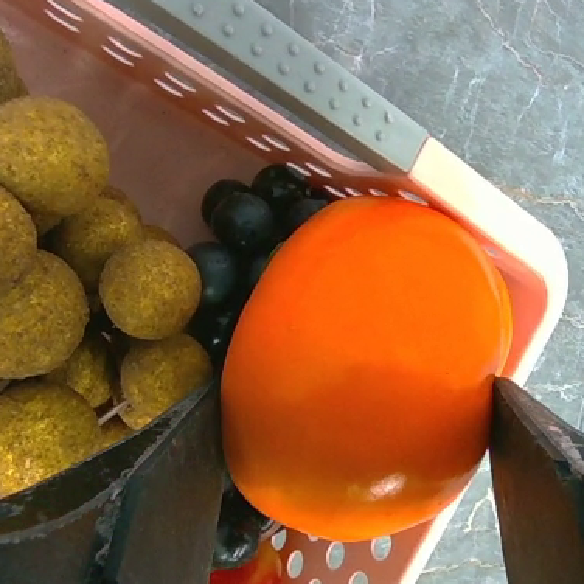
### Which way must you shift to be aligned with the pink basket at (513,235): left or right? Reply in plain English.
With the gripper as reference, the pink basket at (513,235) sits to the right.

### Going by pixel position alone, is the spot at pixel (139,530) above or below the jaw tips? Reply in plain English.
The spot at pixel (139,530) appears below the jaw tips in the frame.

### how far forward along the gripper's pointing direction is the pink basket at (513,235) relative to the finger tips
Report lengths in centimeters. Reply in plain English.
The forward distance from the fingertips along the approach axis to the pink basket at (513,235) is 3.2 cm.

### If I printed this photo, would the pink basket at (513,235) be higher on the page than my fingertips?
Yes.

